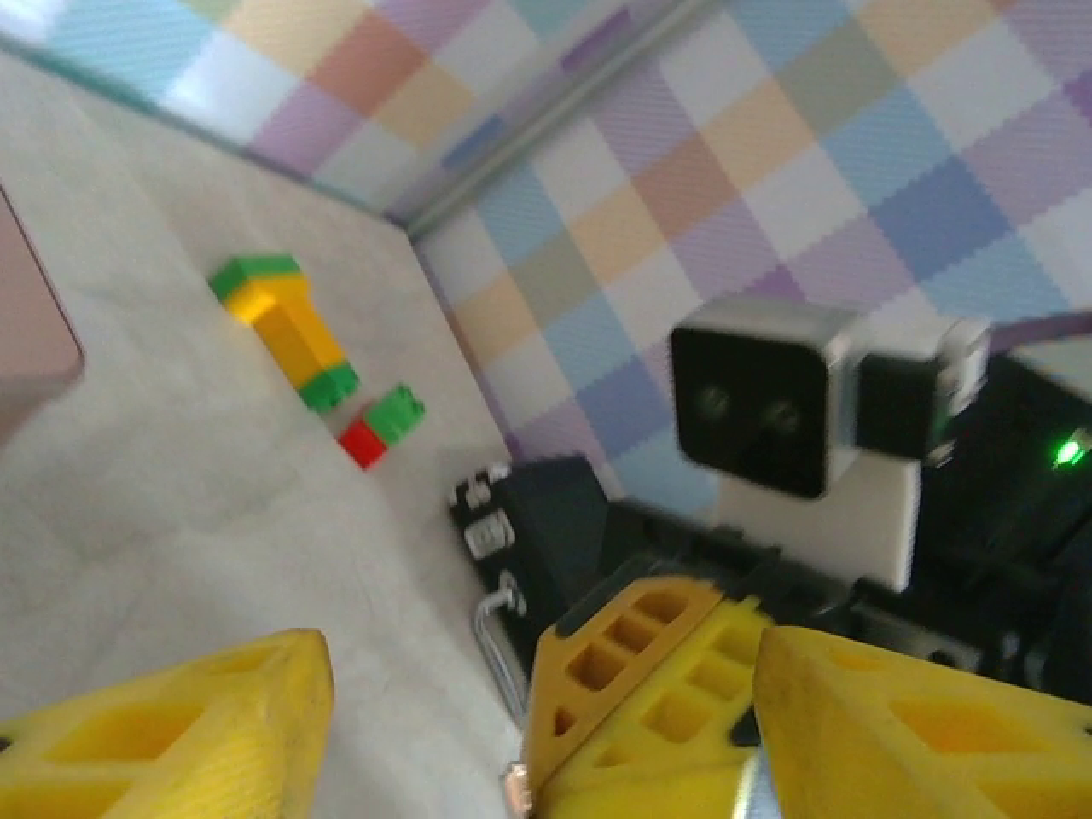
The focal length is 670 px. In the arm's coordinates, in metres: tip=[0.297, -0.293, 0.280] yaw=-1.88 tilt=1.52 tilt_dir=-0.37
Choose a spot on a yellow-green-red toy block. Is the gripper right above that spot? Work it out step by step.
Yellow-green-red toy block: at (287, 323)
Spot straight below the gripper: below the image
Error right in the image ≈ -0.020 m
Error up in the image ≈ 0.384 m
Image right, in the arm's axes = (cos(yaw), sin(yaw)) = (cos(-1.88), sin(-1.88)) = (-0.304, -0.953)
Image up, in the arm's axes = (-sin(yaw), cos(yaw)) = (0.953, -0.304)
Move = error right * image right + error up * image up = -0.020 * (-0.304, -0.953) + 0.384 * (0.953, -0.304) = (0.372, -0.098) m
Goal = tip + move = (0.297, -0.293) + (0.372, -0.098) = (0.669, -0.391) m
Length of the move = sqrt(0.372^2 + (-0.098)^2) = 0.385 m
Lined up (within 0.02 m)? 0.385 >= 0.02, so no
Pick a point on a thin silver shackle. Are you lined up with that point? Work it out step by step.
Thin silver shackle: at (495, 656)
Spot straight below the gripper: below the image
Error right in the image ≈ 0.254 m
Error up in the image ≈ 0.283 m
Image right, in the arm's axes = (cos(yaw), sin(yaw)) = (cos(-1.88), sin(-1.88)) = (-0.304, -0.953)
Image up, in the arm's axes = (-sin(yaw), cos(yaw)) = (0.953, -0.304)
Move = error right * image right + error up * image up = 0.254 * (-0.304, -0.953) + 0.283 * (0.953, -0.304) = (0.192, -0.328) m
Goal = tip + move = (0.297, -0.293) + (0.192, -0.328) = (0.489, -0.621) m
Length of the move = sqrt(0.192^2 + (-0.328)^2) = 0.380 m
Lined up (within 0.02 m)? 0.380 >= 0.02, so no
